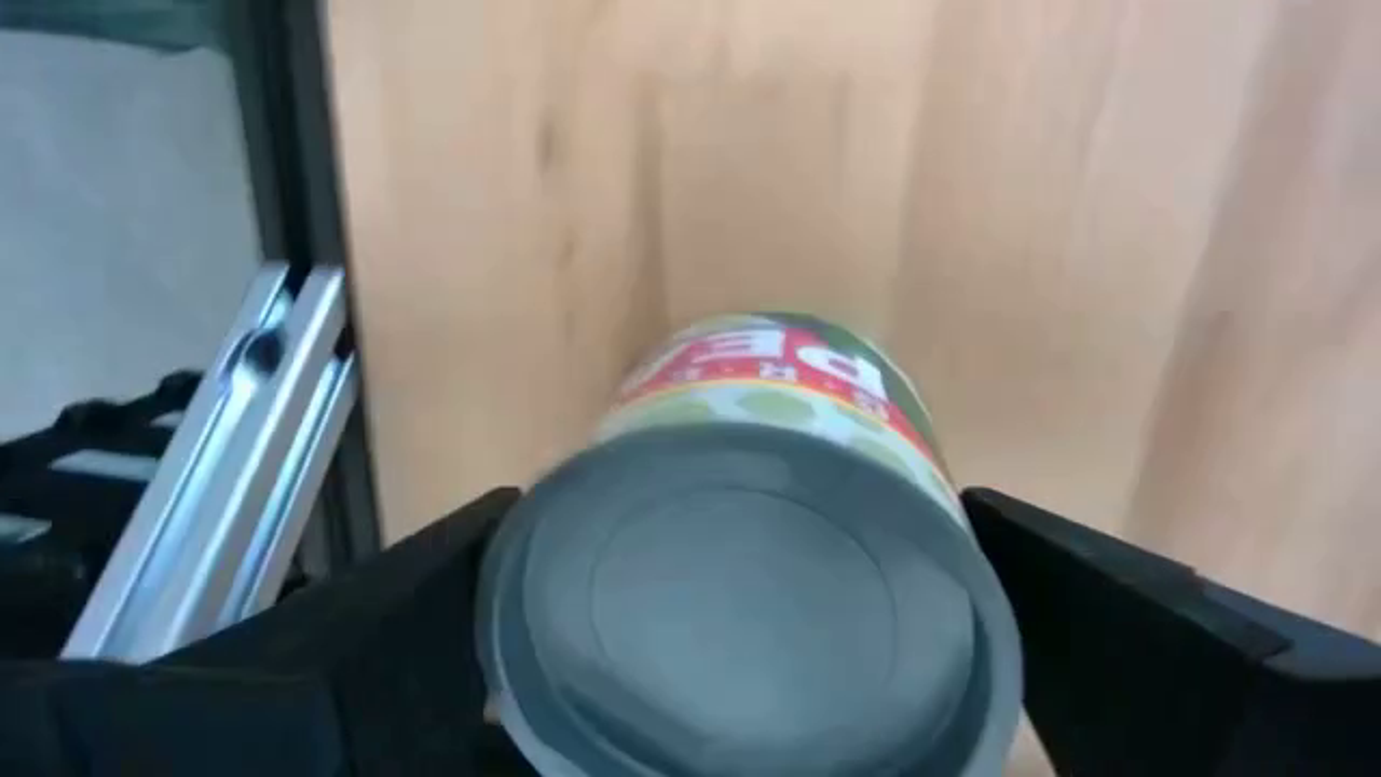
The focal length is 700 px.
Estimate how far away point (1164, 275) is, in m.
0.105
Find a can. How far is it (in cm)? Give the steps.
Location: (745, 614)
Endpoints: (490, 544), (976, 544)
Apparent span = 976 − 490 = 486 px
Real span ≈ 5.3 cm
Distance = focal length × real span ÷ apparent span = 700 × 5.3 ÷ 486 = 7.6 cm
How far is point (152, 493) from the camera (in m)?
0.120
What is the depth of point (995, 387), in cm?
11.6
